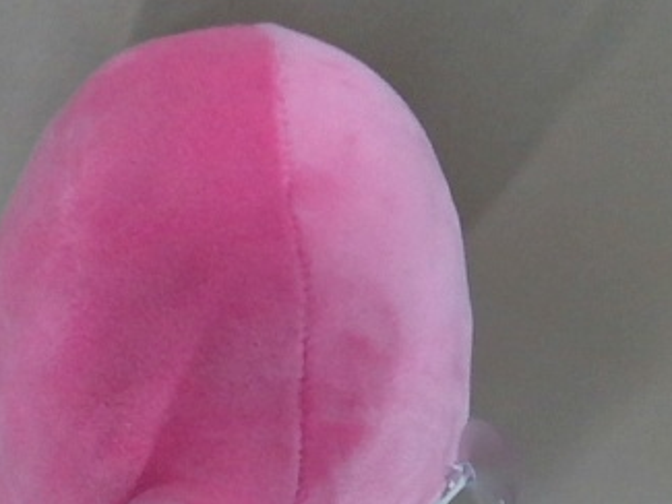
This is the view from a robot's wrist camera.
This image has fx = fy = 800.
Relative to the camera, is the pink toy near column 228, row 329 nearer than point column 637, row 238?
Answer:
Yes
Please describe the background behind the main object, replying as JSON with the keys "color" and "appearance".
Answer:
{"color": "greyish brown", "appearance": "plain with soft shadows"}
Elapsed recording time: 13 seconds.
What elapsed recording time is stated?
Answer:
The stated elapsed recording time is 13 seconds.
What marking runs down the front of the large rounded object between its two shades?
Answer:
A stitched seam runs down it from top to bottom.
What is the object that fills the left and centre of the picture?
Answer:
A pink plush toy
